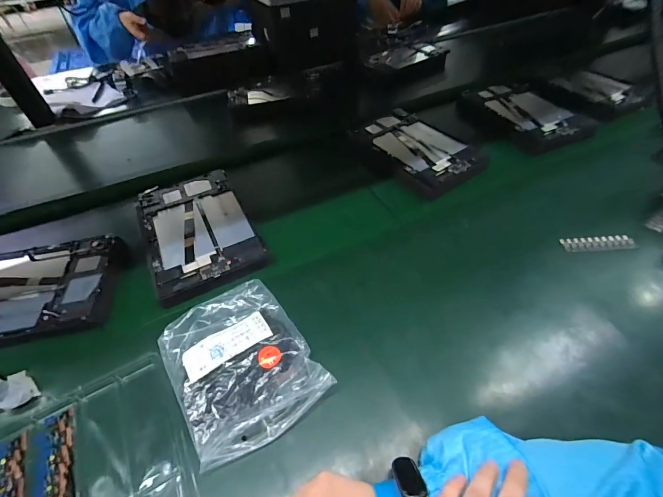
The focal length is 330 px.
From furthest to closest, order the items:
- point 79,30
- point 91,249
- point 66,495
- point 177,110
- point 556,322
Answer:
point 79,30 > point 177,110 > point 91,249 > point 556,322 > point 66,495

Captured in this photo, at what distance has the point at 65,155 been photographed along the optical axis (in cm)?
84.0

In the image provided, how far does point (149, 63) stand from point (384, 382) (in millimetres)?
1148

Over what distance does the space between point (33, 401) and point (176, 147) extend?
31.66 inches

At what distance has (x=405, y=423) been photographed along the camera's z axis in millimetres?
341

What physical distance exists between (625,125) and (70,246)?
42.79 inches

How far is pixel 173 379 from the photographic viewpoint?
14.55 inches

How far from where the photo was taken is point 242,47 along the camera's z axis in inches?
36.44

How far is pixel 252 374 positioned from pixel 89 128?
0.85 meters

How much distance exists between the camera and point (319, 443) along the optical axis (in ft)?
1.08

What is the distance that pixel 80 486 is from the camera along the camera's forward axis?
307mm

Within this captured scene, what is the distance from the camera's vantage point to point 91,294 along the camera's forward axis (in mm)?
434

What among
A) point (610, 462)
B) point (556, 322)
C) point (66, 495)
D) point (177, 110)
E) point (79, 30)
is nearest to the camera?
point (610, 462)

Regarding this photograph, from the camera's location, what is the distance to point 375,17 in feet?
3.94

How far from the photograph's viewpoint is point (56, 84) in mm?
989

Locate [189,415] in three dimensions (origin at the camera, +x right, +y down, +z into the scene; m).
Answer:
(-0.145, 0.171, 0.342)

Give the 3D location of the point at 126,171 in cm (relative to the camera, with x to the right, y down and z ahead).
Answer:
(-58.0, -21.7, 94.3)

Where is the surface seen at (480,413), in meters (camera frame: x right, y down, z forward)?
(0.156, 0.172, 0.349)

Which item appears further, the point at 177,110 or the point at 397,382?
the point at 177,110

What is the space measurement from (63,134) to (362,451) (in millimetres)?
970

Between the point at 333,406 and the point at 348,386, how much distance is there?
0.03 metres

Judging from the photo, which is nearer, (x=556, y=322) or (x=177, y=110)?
(x=556, y=322)
